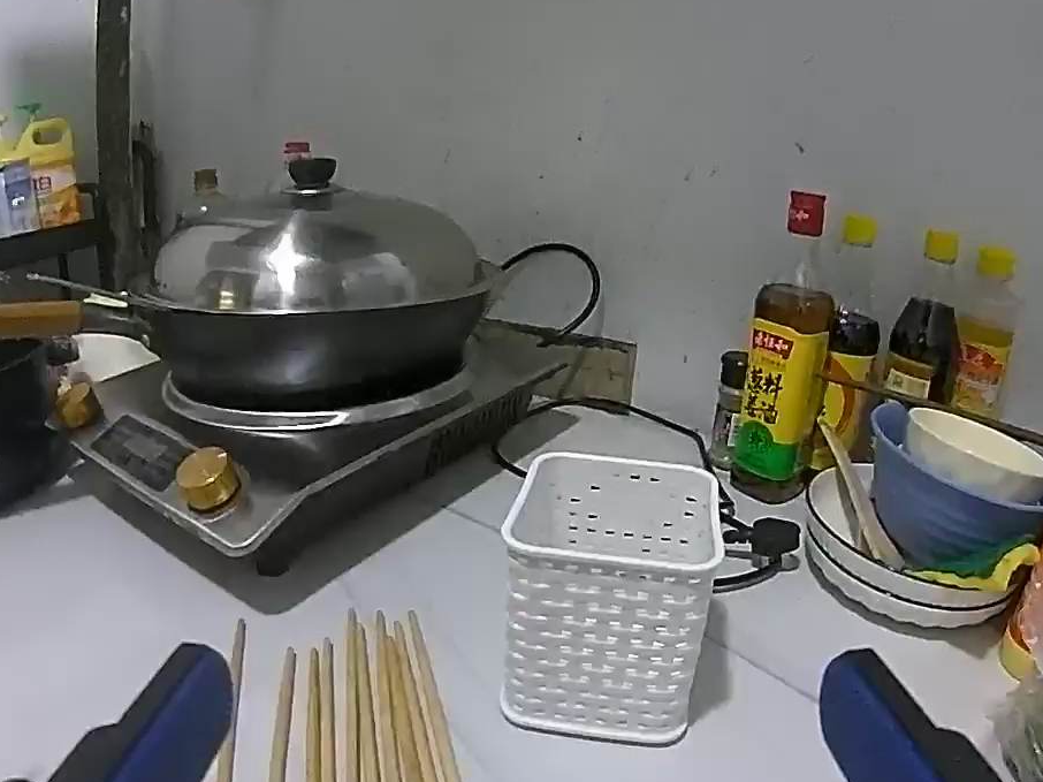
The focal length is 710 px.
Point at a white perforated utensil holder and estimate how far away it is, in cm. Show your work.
Location: (614, 516)
Opposite edges: (590, 736), (622, 459)
Apparent size = √((622 − 590)² + (736 − 459)²) = 279 px
True size ≈ 15.1 cm
Distance = focal length × true size ÷ apparent size = 710 × 15.1 ÷ 279 = 38.4 cm
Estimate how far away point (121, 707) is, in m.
0.339
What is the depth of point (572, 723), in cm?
34.6
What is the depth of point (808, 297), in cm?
52.2
